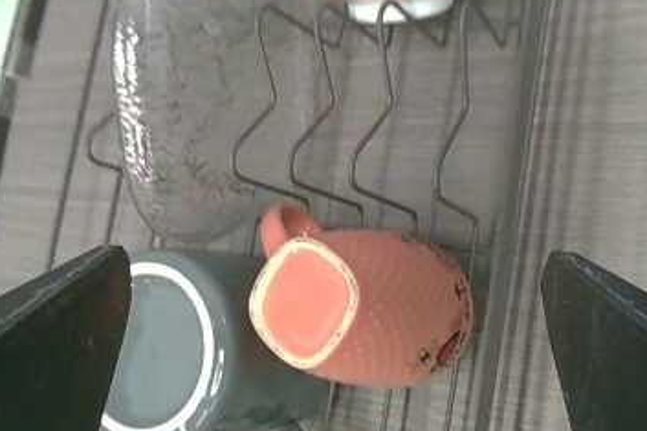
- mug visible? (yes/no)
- yes
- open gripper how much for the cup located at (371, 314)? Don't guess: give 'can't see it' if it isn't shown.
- Probably around 59 mm.
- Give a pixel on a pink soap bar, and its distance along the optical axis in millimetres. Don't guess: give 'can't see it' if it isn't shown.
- can't see it
